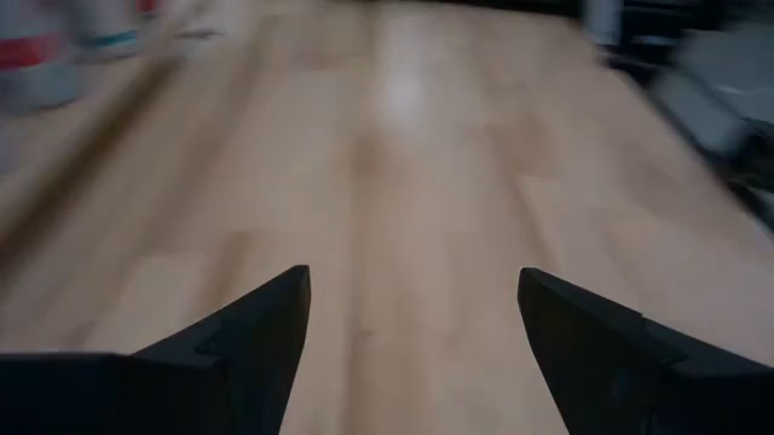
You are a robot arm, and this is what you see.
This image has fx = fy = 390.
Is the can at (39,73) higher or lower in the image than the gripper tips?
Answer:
Higher.
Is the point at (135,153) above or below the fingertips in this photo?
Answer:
Above.
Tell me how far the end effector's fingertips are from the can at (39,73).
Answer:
29.0 cm.
